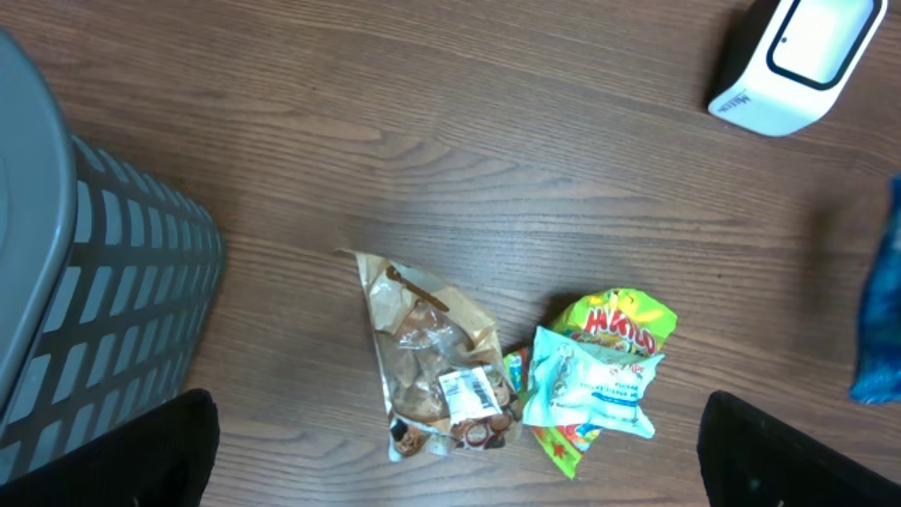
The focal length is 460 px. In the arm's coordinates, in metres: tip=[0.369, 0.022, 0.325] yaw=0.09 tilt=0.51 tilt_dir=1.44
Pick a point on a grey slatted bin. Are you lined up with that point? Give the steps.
Grey slatted bin: pixel (110, 245)
Going straight down, the gripper lands at: (409, 306)
Gap right in the picture ~ -0.143 m
Gap up in the picture ~ 0.041 m
Picture right, in the arm's axes = (cos(yaw), sin(yaw)) = (cos(0.09), sin(0.09)) = (0.996, 0.090)
Picture up, in the arm's axes = (-sin(yaw), cos(yaw)) = (-0.090, 0.996)
Move = gap right * picture right + gap up * picture up = -0.143 * (0.996, 0.090) + 0.041 * (-0.090, 0.996) = (-0.146, 0.028) m
Goal = tip + move = (0.369, 0.022) + (-0.146, 0.028) = (0.223, 0.050) m
Length of the move = sqrt((-0.146)**2 + 0.028**2) = 0.149 m
Lined up (within 0.02 m)? 0.149 >= 0.02, so no
